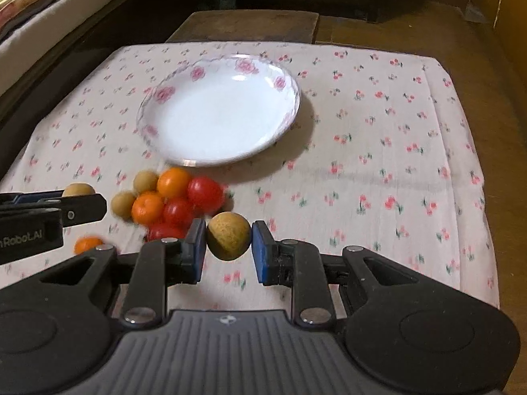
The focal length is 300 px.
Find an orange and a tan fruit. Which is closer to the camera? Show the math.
Orange: pixel (174, 180), depth ≈ 28.1 cm
Tan fruit: pixel (228, 229), depth ≈ 13.7 cm
Comparison: 13.7 < 28.1
Closer to the camera: tan fruit
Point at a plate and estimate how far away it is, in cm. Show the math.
Position in the image: (216, 111)
Edge pixels: (137, 122), (299, 98)
Apparent span = √((299 - 137)² + (122 - 98)²) = 164 px
Actual span ≈ 18.7 cm
Depth = focal length · actual span / apparent span = 300 · 18.7 / 164 = 34.2 cm
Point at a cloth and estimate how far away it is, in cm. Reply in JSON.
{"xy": [375, 165], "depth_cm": 27.8}
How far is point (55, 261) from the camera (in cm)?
27.3
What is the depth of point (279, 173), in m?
0.297
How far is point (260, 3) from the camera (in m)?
1.070
